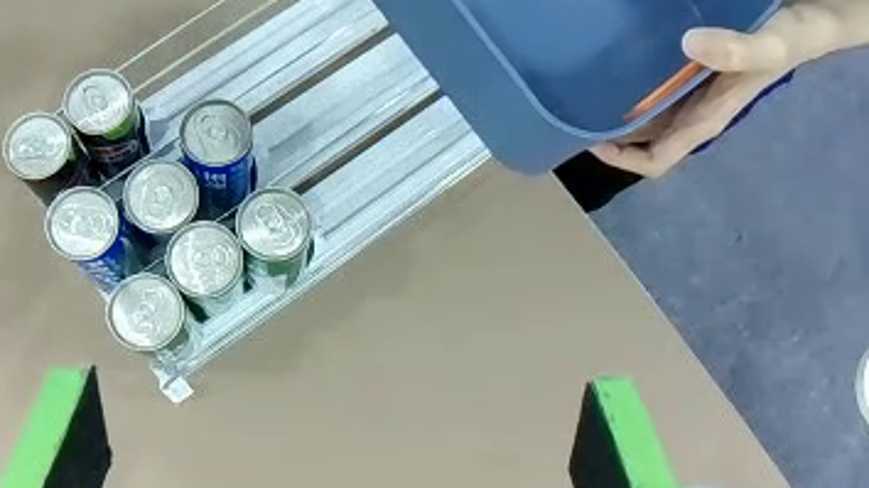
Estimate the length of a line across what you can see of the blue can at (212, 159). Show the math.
Physical size ~ 4.6 cm
Endpoints: (186, 161), (252, 156)
Apparent size = sqrt((252 - 186)**2 + (161 - 156)**2) = 66 px
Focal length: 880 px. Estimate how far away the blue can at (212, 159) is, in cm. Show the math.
Distance from the camera = focal length * physical size / apparent size = 880 * 4.6 / 66 = 61.3 cm
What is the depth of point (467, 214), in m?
0.748
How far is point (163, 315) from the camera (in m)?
0.570
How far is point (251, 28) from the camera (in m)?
0.795
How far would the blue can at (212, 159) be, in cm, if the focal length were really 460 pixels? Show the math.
Distance from the camera = focal length * physical size / apparent size = 460 * 4.6 / 66 = 32.1 cm
